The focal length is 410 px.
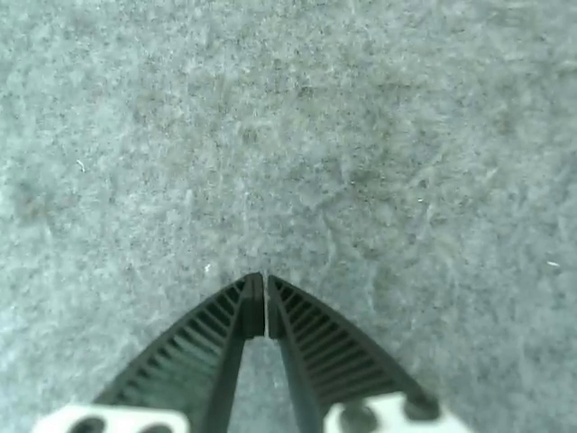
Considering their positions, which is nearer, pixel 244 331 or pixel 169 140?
pixel 244 331

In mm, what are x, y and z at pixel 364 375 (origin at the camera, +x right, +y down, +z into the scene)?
(16, 33, 86)

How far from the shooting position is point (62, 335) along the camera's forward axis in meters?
0.145

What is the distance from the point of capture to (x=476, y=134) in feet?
0.572

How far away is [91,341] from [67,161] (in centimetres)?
7.1

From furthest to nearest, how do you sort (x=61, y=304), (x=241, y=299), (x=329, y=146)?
(x=329, y=146)
(x=61, y=304)
(x=241, y=299)

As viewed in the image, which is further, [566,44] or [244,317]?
[566,44]

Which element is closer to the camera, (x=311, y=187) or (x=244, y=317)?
(x=244, y=317)

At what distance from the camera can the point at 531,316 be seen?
15.5cm

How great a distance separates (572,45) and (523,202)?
0.086m

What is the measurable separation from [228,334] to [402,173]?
102 millimetres

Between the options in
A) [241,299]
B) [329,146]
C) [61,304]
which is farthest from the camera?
[329,146]

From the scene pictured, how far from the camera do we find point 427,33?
0.187 metres

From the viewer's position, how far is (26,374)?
0.464 feet

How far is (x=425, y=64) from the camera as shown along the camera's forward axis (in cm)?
18.2

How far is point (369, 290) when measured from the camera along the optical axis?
15.5 cm

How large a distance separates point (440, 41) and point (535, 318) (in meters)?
0.125

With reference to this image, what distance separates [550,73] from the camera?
18.4 cm

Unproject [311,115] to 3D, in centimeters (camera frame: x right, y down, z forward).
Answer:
(1.0, -4.3, 17.3)

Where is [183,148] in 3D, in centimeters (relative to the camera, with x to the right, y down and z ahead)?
(-4.2, -2.8, 16.6)

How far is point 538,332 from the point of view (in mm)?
154

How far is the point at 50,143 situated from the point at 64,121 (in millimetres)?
11

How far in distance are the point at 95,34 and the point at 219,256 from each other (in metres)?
0.114
